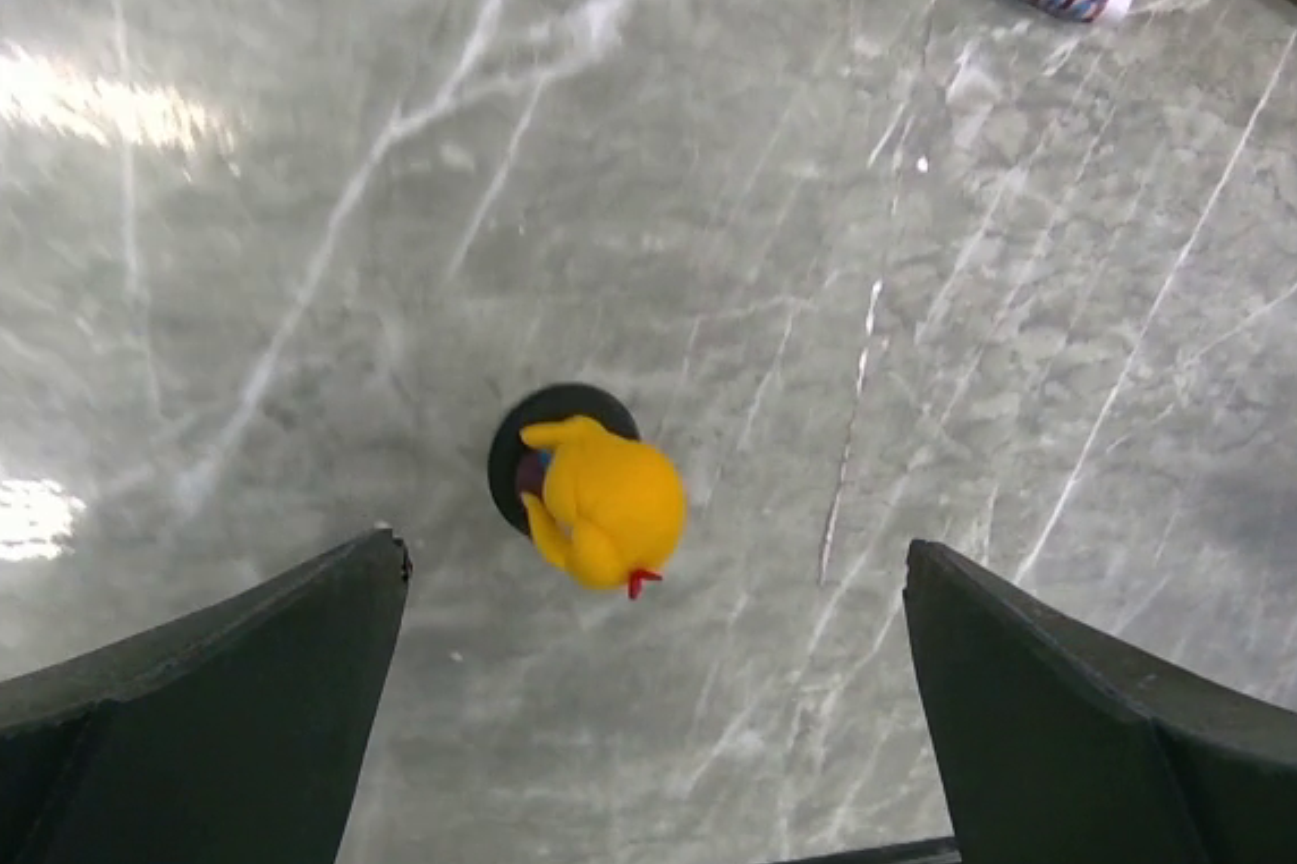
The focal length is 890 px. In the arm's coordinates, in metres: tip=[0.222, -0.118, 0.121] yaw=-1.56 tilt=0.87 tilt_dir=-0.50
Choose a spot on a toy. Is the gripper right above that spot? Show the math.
Toy: at (579, 484)
Spot straight below the gripper: (468, 460)
Error right in the image ~ 0.012 m
Error up in the image ~ 0.001 m
Image right, in the arm's axes = (cos(yaw), sin(yaw)) = (cos(-1.56), sin(-1.56)) = (0.011, -1.000)
Image up, in the arm's axes = (-sin(yaw), cos(yaw)) = (1.000, 0.011)
Move = error right * image right + error up * image up = 0.012 * (0.011, -1.000) + 0.001 * (1.000, 0.011) = (0.001, -0.012) m
Target = tip + move = (0.222, -0.118) + (0.001, -0.012) = (0.223, -0.130) m
Length of the move = sqrt(0.001**2 + (-0.012)**2) = 0.012 m
Lined up (within 0.02 m)? 0.012 < 0.02, so yes
